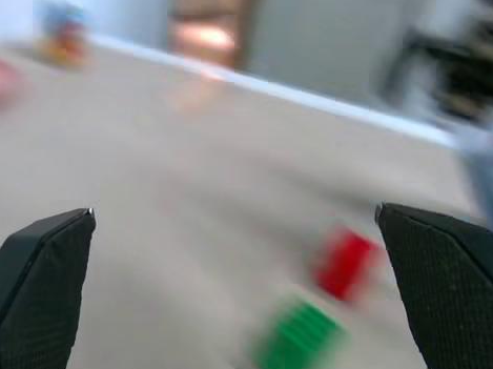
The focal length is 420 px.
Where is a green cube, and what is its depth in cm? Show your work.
Position in the image: (304, 331)
Edge pixels: (272, 330), (317, 362)
Size in pixels = sqrt((317 - 272)**2 + (362 - 330)**2) = 55 px
Actual size ~ 2.7 cm
Distance from the camera = focal length * actual size / size in pixels = 420 * 2.7 / 55 = 20.6 cm
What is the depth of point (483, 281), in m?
0.07
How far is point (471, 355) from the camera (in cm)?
6.7
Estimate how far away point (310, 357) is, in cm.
20.9
